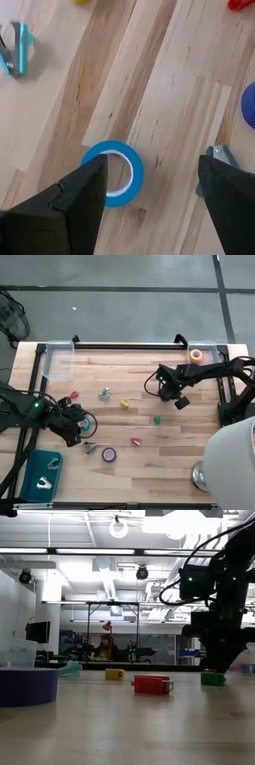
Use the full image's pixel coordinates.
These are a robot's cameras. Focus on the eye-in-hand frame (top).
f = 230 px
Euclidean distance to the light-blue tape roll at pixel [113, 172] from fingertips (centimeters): 13.7
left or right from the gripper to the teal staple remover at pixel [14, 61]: left
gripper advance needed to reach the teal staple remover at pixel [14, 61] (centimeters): 15.9
